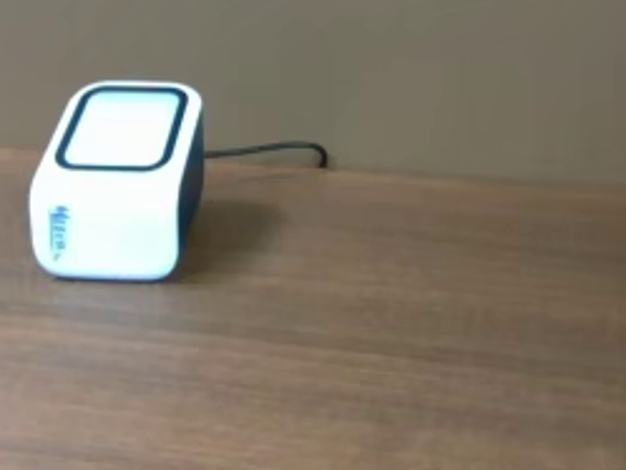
Q1. Estimate how far from the lens the scanner at pixel (119, 182) is. In inches, please. A rough figure will do. Spell it out.
A1. nineteen inches

Q2. distance from camera to the spot at (84, 250) in inches? A rough figure will do. Spell it out.
A2. nineteen inches

Q3. How far from the camera would you say the spot at (411, 388) is in inches? A rough figure will do. Spell it out.
A3. sixteen inches

Q4. Please tell me whether the spot at (501, 463) or the spot at (619, 345) is farther from the camera.
A4. the spot at (619, 345)

Q5. What's the distance from my viewpoint to the spot at (217, 6) in inches? A rough figure will do. Spell it out.
A5. twenty-four inches

Q6. Tell me the depth offset from the spot at (137, 272) to the spot at (378, 172). In inches, please. A rough figure will do. Spell it out.
A6. six inches

